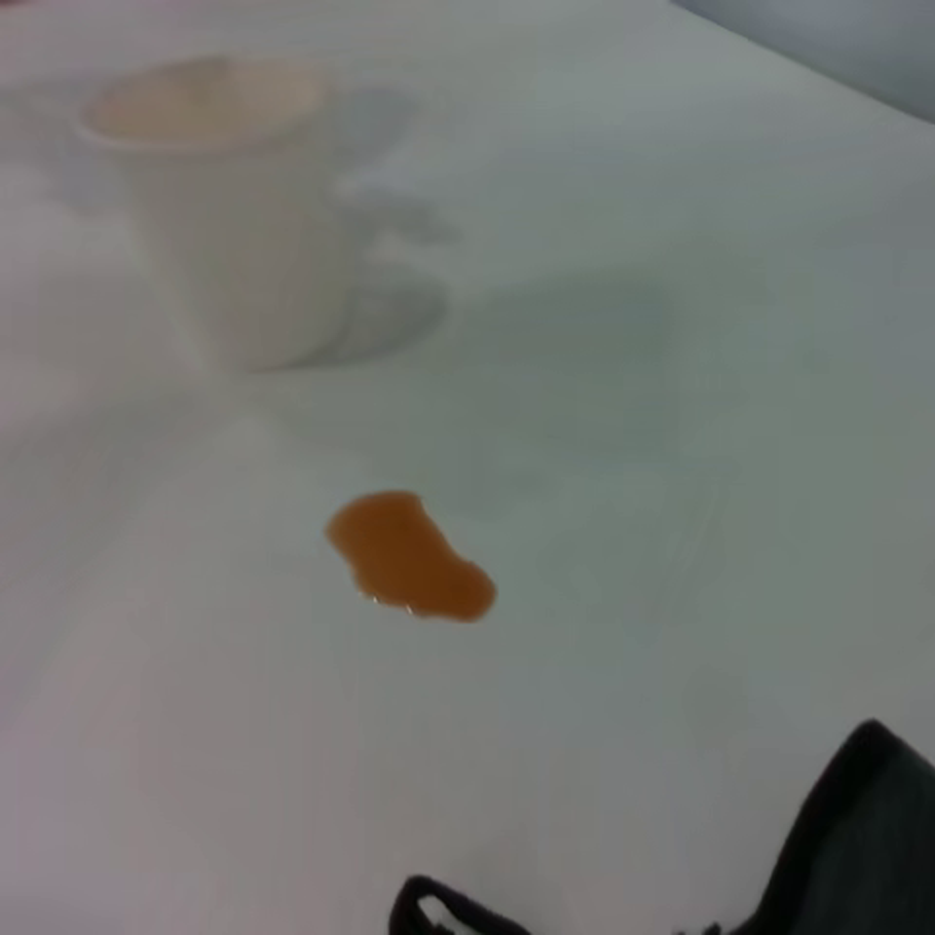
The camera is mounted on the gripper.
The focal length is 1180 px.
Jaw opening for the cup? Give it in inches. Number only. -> 2.5
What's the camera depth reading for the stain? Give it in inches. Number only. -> 12.5
